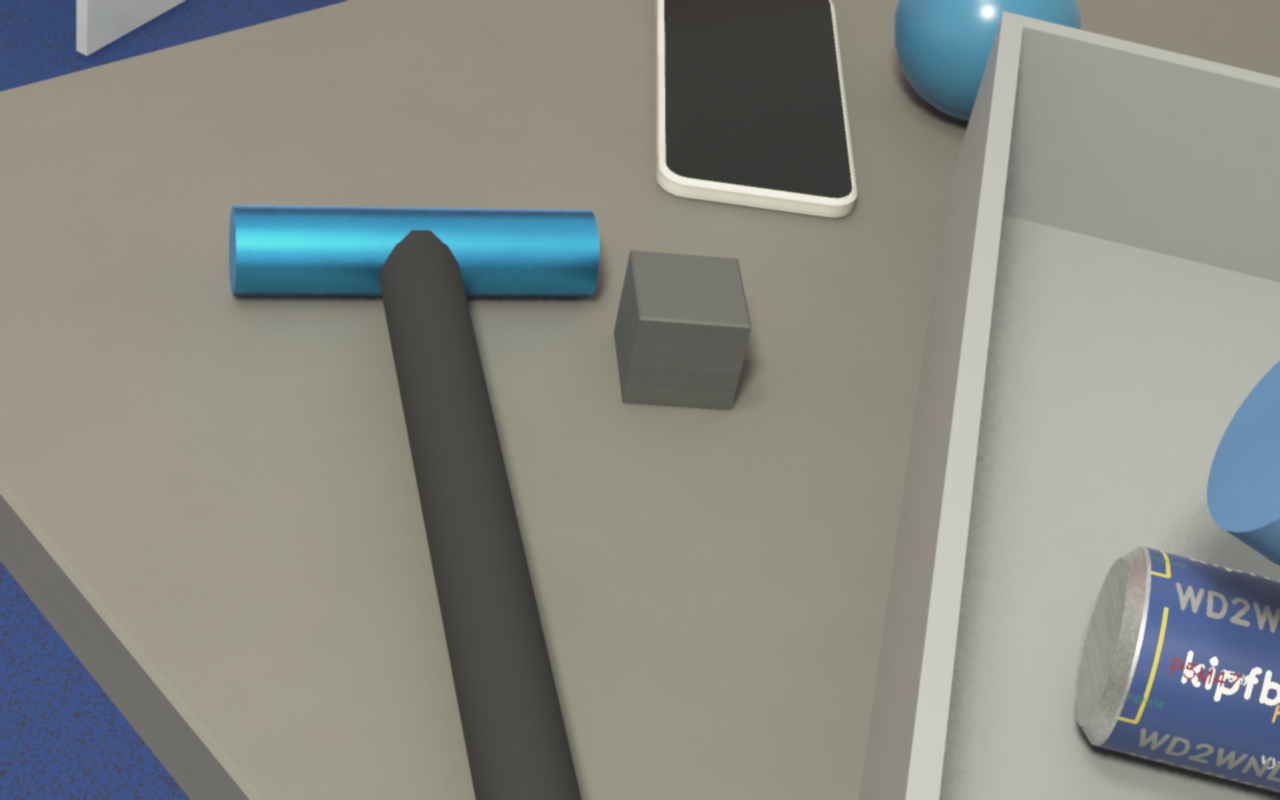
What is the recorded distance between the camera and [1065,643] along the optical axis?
0.626 m

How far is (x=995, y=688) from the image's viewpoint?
1.995 ft

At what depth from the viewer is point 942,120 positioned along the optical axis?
82.9 centimetres

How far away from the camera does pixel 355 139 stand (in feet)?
2.489

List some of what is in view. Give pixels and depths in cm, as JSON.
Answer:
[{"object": "hammer", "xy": [451, 434], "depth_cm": 61.6}]

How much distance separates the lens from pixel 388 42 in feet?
2.649

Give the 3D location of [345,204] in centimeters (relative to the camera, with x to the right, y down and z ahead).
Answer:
(-9.5, -6.3, 73.0)

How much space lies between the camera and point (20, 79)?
2261 millimetres

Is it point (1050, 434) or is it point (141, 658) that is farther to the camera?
point (1050, 434)

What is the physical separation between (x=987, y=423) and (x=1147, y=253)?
0.405 feet

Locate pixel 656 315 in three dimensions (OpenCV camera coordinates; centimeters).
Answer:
(0.5, -2.4, 65.8)

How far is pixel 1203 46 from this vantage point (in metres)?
0.904

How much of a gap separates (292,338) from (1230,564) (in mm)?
284

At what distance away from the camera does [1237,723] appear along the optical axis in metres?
0.564

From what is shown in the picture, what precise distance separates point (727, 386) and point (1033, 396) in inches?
4.01

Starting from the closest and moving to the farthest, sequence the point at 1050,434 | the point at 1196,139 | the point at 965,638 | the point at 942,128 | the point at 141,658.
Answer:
the point at 141,658 → the point at 965,638 → the point at 1050,434 → the point at 1196,139 → the point at 942,128

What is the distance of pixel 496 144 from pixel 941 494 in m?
0.269

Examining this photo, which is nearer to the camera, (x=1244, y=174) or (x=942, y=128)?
(x=1244, y=174)
